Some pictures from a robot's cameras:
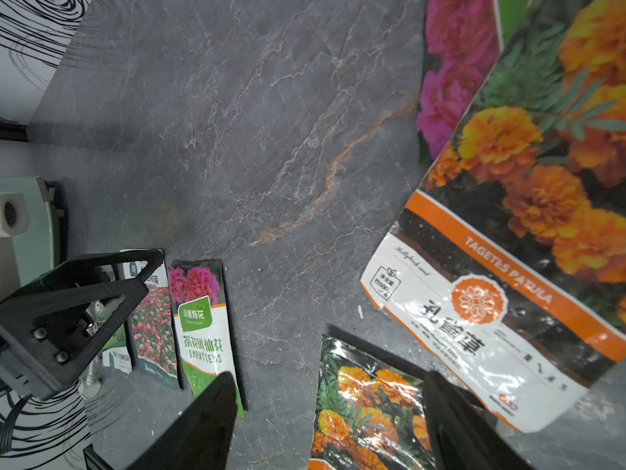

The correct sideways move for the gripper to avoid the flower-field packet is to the left.
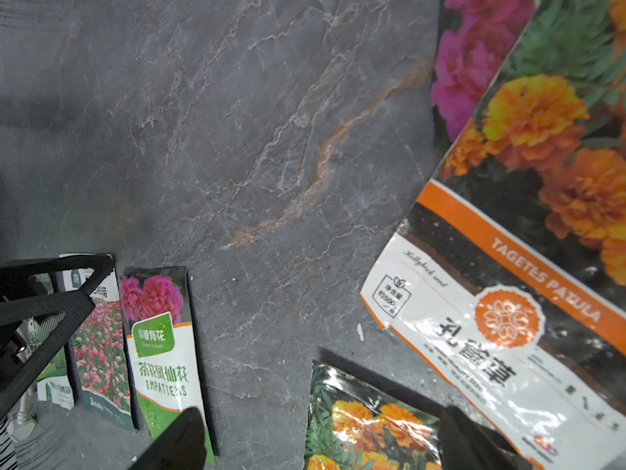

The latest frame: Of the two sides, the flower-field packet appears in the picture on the right.
